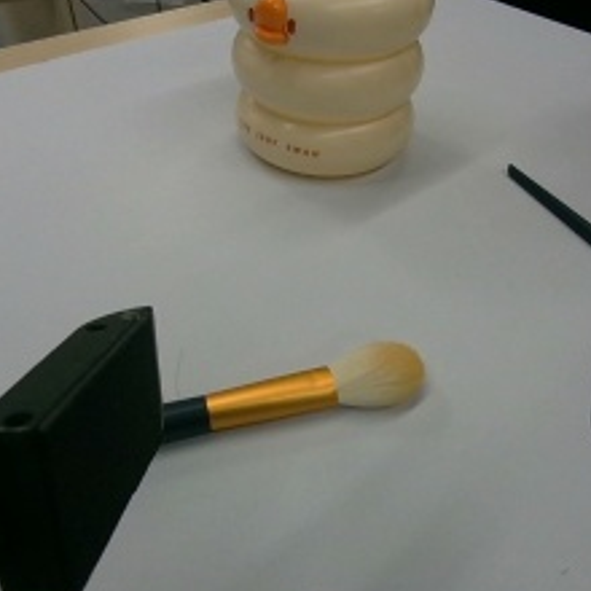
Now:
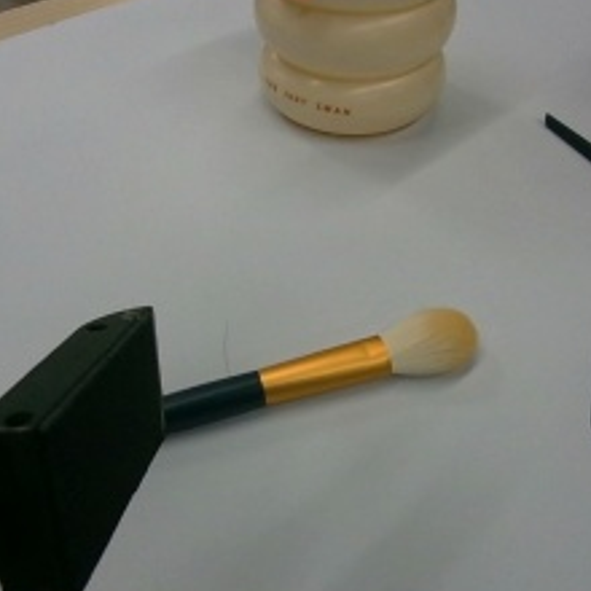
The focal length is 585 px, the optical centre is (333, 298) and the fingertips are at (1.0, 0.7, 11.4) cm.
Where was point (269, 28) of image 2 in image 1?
[245, 73]
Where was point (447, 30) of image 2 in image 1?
[414, 82]
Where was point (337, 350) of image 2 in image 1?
[284, 379]
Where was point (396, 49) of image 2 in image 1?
[364, 97]
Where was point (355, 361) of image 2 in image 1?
[302, 390]
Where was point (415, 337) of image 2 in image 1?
[362, 368]
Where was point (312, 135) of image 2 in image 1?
[283, 175]
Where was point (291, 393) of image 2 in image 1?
[237, 420]
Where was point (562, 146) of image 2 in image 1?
[523, 195]
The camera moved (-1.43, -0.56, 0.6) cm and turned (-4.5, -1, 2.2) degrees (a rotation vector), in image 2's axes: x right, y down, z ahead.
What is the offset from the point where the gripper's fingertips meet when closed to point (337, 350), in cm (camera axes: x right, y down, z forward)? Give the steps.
In image 1: (284, 379)
Lens distortion: small
Without the rotation = (284, 379) rotated by (4.5, 1, -2.2) degrees = (297, 334)
Shift in x = 297 − 337 = -40 px
Pixels from centre = 297 − 333 = -36 px
Depth = (focal length × move right − pixels from centre × move ahead) / shift = (585 × (-1.43) − (-36) × 0.6) / (-40) = (-836.55 − (-21.6)) / (-40) = -814.95 / (-40) = 20.4 cm
Right of the camera = (x − centre x) × depth / focal length = (337 − 333) × 20.4 / 585 = 0.1 cm
Down from the camera = (y − centre y) × depth / focal length = (350 − 298) × 20.4 / 585 = 1.8 cm
Offset = (right, down, depth) − fingertips = (0.1, 1.8, 20.4) − (1.0, 0.7, 11.4) = (-0.9, 1.1, 9.0) cm
Is that point where the fingertips would close? no
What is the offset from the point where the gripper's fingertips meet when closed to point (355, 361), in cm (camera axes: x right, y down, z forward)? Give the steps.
In image 1: (302, 390)
Lens distortion: small
Without the rotation = (302, 390) rotated by (4.5, 1, -2.2) degrees = (315, 344)
Shift in x = 315 − 355 = -40 px
Pixels from centre = 315 − 333 = -18 px
Depth = (focal length × move right − pixels from centre × move ahead) / shift = (585 × (-1.43) − (-18) × 0.6) / (-40) = (-836.55 − (-10.8)) / (-40) = -825.75 / (-40) = 20.6 cm
Right of the camera = (x − centre x) × depth / focal length = (355 − 333) × 20.6 / 585 = 0.8 cm
Down from the camera = (y − centre y) × depth / focal length = (361 − 298) × 20.6 / 585 = 2.2 cm
Offset = (right, down, depth) − fingertips = (0.8, 2.2, 20.6) − (1.0, 0.7, 11.4) = (-0.2, 1.5, 9.2) cm
Is that point where the fingertips would close? no
